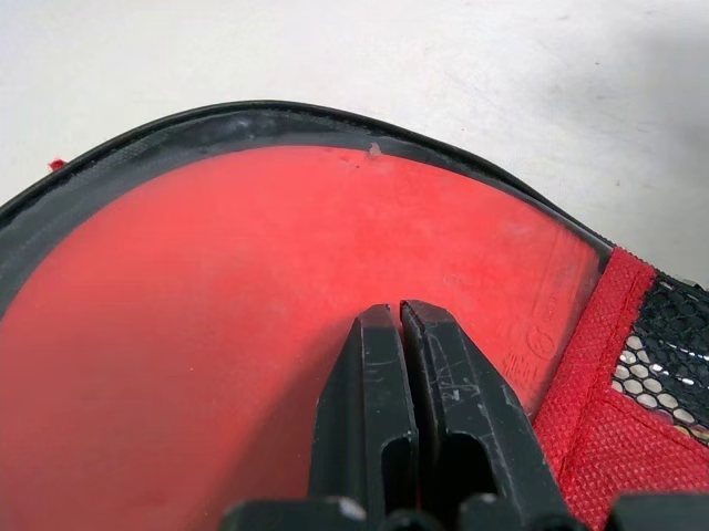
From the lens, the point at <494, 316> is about 111 millimeters away.
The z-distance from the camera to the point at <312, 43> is 232 millimeters.
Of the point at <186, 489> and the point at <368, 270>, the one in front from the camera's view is the point at <186, 489>.
